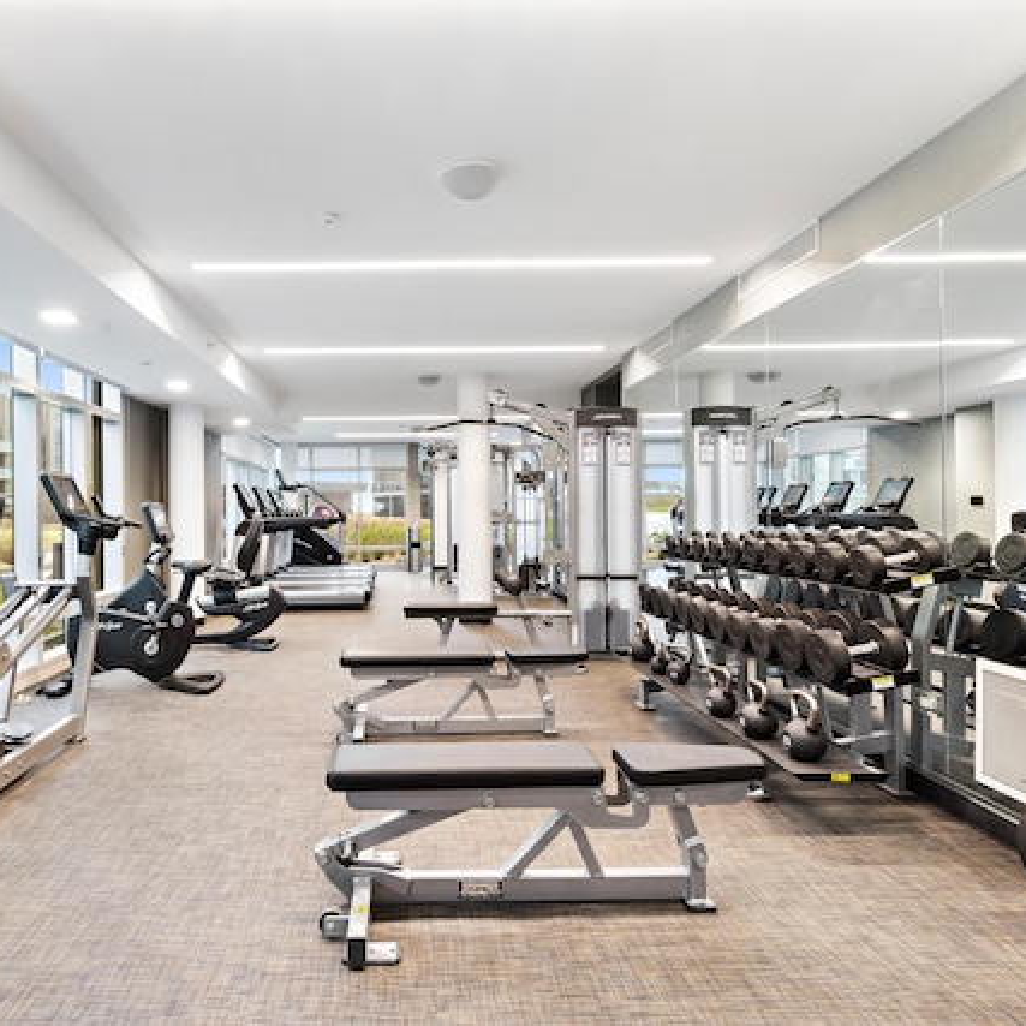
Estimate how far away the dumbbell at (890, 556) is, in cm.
312.5
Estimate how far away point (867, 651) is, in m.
3.025
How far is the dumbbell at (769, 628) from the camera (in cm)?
350.8
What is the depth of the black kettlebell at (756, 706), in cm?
329.3
